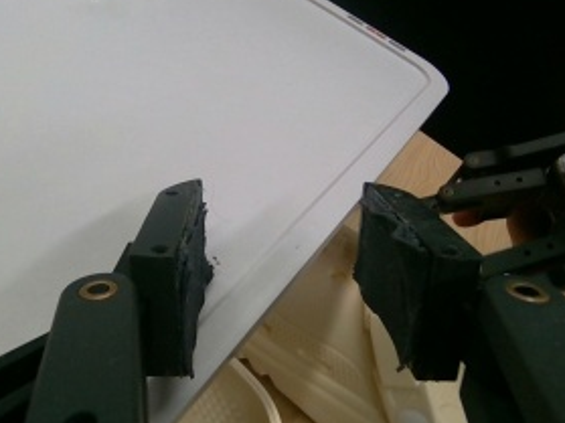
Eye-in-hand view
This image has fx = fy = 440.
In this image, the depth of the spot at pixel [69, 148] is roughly 11.2 cm.
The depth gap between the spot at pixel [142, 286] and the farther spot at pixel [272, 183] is 6.3 cm.
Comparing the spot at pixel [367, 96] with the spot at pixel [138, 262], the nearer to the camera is the spot at pixel [138, 262].
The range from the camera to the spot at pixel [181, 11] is 17.5 cm.
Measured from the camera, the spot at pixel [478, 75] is 81.3 cm away.
